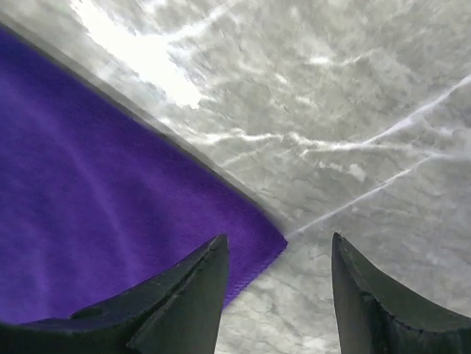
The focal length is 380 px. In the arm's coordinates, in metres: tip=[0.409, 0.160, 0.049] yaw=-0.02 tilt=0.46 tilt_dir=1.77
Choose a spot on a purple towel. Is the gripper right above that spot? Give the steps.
Purple towel: pixel (92, 205)
Where the gripper would land: (288, 206)
Offset right in the picture ≈ -0.096 m
Offset up in the picture ≈ -0.002 m
Picture right, in the arm's axes = (cos(yaw), sin(yaw)) = (cos(-0.02), sin(-0.02)) = (1.000, -0.020)
Picture up, in the arm's axes = (-sin(yaw), cos(yaw)) = (0.020, 1.000)
Move = offset right · picture right + offset up · picture up = -0.096 · (1.000, -0.020) + (-0.002) · (0.020, 1.000) = (-0.096, 0.000) m
New position = tip + move = (0.409, 0.160) + (-0.096, 0.000) = (0.313, 0.160) m
Distance to move = √((-0.096)² + 0.000²) = 0.096 m
Lined up (within 0.02 m)? 0.096 ≥ 0.02, so no
